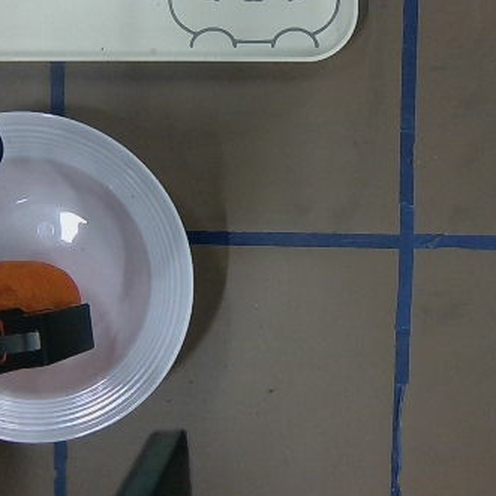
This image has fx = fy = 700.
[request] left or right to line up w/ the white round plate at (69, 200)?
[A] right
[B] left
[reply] B
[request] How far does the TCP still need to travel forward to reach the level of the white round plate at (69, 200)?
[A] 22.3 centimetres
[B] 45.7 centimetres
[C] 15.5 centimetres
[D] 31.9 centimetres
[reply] D
